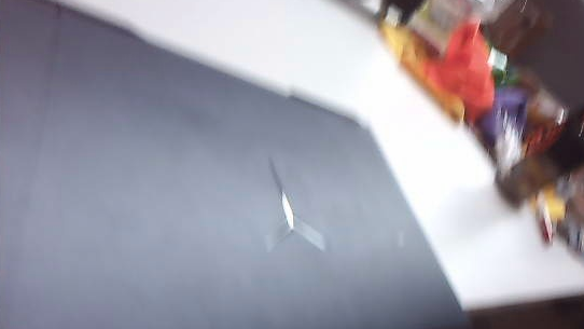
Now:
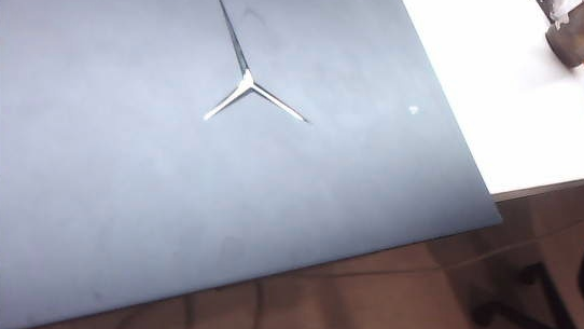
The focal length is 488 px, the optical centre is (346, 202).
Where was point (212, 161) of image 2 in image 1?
[274, 274]
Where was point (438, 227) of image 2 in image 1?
[423, 328]
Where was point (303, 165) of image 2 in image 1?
[330, 279]
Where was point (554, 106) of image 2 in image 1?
[505, 236]
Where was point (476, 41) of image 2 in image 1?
[441, 185]
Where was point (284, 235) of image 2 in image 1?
[322, 328]
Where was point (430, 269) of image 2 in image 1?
out of view
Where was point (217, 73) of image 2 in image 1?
[273, 214]
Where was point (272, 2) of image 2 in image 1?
[303, 164]
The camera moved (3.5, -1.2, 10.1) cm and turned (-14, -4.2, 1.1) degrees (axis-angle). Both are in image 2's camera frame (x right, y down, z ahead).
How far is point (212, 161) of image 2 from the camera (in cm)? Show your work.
In image 1: (274, 274)
Lens distortion: small
Without the rotation = (274, 274) rotated by (14, 4.2, -1.1) degrees = (311, 155)
Shift in x = 311 - 212 = 99 px
Pixels from centre = 311 - 346 = -35 px
Depth = (focal length * move right - pixels from centre * move ahead) / shift = (488 * 3.5 - (-35) * 10.1) / 99 = (1708 - (-353.5)) / 99 = 2061.5 / 99 = 20.8 cm
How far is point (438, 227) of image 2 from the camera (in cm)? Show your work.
In image 1: (423, 328)
Lens distortion: small
Without the rotation = (423, 328) rotated by (14, 4.2, -1.1) degrees = (459, 205)
Shift in y = 205 - 227 = -22 px
Pixels from centre = 205 - 202 = 3 px
Depth = (focal length * move down - pixels from centre * move ahead) / shift = (488 * (-1.2) - 3 * 10.1) / (-22) = (-585.6 - 30.3) / (-22) = -615.9 / (-22) = 28.0 cm
